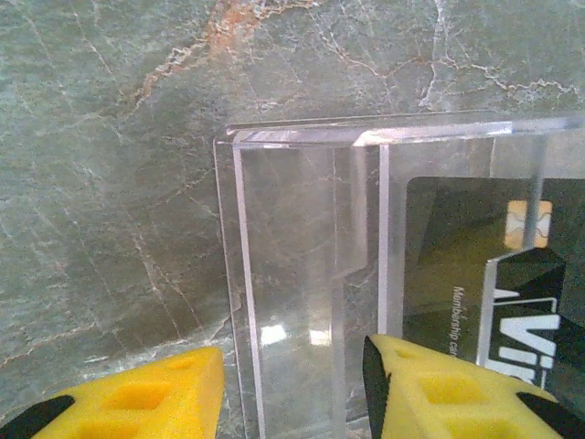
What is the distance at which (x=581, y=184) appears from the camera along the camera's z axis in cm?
7.5

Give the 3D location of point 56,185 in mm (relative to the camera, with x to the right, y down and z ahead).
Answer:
(-56, -9, 87)

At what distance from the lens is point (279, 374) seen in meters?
0.12

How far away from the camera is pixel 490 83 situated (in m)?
0.12

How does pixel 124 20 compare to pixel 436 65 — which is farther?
pixel 436 65

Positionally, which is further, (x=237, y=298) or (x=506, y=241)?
(x=237, y=298)

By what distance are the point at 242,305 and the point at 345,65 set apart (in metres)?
0.08

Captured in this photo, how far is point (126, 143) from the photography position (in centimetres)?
8.9

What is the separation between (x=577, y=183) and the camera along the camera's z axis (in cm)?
7.6

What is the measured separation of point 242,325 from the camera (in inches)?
4.34

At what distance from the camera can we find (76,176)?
3.45 inches

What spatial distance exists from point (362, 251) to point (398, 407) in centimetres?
5.8

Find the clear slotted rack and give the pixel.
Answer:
(302, 256)

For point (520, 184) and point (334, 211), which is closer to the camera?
point (520, 184)

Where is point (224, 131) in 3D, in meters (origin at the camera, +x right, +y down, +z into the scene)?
(-0.017, -0.024, 0.096)

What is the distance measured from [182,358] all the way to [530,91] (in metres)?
0.14

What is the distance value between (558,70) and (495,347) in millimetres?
100

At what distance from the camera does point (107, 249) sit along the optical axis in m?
0.09
